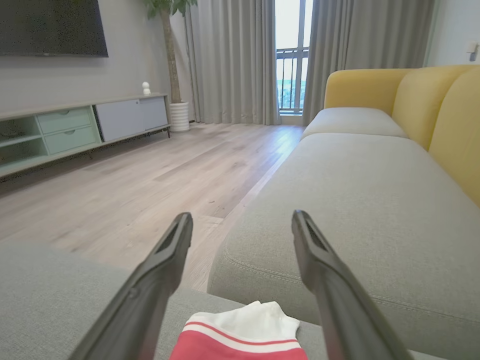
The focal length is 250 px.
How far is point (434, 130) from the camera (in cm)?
109.1
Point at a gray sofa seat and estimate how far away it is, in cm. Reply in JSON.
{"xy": [364, 125], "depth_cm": 142.5}
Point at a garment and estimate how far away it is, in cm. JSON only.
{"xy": [246, 333], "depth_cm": 27.0}
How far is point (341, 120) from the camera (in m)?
1.548
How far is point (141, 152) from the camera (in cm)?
242.8
